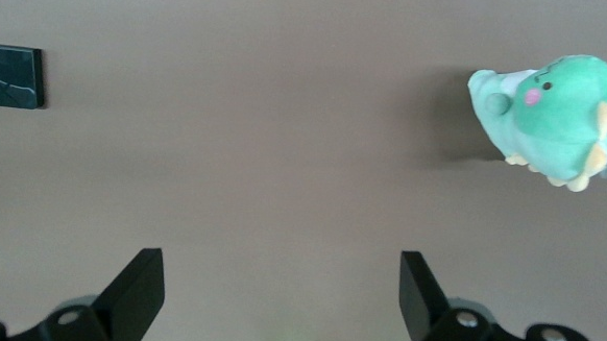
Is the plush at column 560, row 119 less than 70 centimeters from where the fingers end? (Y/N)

Y

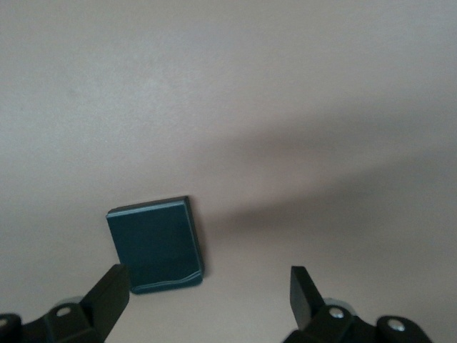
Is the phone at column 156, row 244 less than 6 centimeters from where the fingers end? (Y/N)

N

